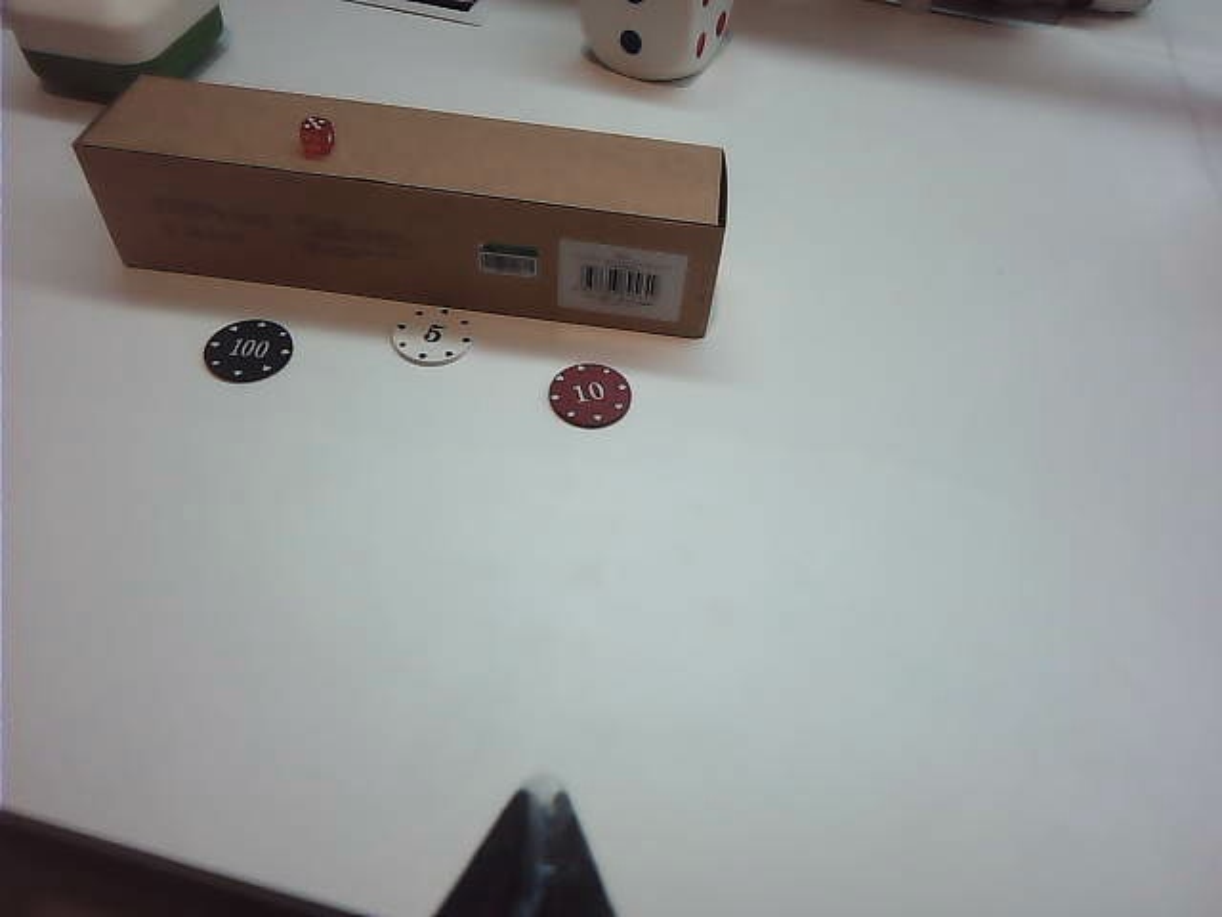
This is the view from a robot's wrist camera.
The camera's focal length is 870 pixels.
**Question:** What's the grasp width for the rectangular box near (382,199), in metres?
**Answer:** 0.091 metres wide.

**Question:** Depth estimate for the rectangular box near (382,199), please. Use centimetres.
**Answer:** About 39.2 centimetres from the camera.

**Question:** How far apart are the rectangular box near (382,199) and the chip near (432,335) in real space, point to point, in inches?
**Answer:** Around 2.6 inches, point to point.

